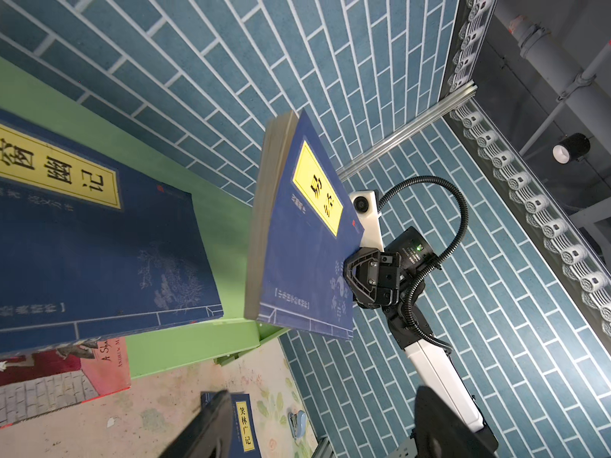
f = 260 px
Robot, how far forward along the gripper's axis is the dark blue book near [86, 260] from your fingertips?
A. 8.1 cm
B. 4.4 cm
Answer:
A
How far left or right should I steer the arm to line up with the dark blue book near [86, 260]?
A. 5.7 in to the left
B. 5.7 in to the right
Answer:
A
